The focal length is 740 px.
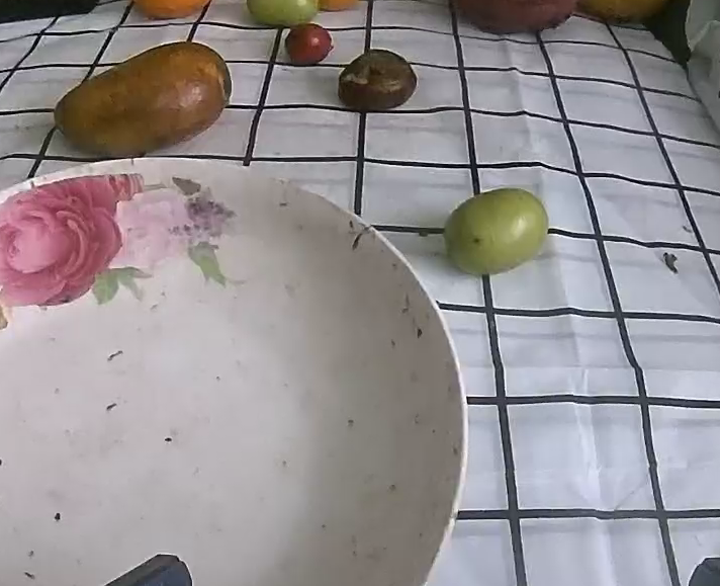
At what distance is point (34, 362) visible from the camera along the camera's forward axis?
0.23 m

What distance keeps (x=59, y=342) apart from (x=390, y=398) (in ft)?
0.36

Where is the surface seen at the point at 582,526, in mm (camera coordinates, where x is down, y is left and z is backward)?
(65, -62, -199)

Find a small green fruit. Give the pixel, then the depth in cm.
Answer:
[496, 230], 25.3 cm

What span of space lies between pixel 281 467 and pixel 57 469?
0.216 feet

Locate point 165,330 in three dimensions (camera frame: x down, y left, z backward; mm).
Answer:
(11, 62, -238)

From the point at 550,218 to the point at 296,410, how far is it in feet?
0.43

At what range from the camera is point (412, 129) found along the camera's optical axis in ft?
1.07

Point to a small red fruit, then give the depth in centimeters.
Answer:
(308, 43), 35.4 centimeters

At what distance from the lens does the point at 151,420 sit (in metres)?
0.21

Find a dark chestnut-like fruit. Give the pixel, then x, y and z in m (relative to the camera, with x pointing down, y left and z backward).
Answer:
(377, 80), at (-0.093, -0.006, -0.324)

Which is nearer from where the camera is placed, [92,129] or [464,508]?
[464,508]

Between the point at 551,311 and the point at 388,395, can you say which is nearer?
the point at 388,395

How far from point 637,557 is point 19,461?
0.18 meters

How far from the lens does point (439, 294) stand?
0.26 meters

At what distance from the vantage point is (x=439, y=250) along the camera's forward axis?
0.28 metres

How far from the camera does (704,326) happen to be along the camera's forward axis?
0.829 feet

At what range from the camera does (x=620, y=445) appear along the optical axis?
0.716 feet

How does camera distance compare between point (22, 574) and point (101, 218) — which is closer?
point (22, 574)

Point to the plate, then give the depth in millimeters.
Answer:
(271,445), 210 millimeters

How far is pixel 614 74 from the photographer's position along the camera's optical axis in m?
0.37

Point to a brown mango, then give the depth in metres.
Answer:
[145,98], 0.289 metres
